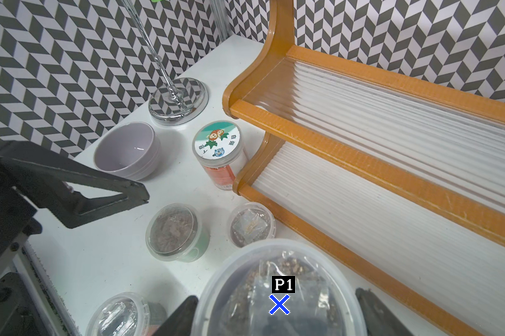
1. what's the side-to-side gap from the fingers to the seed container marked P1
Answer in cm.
0.2 centimeters to the right
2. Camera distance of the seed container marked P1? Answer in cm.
8.4 centimeters
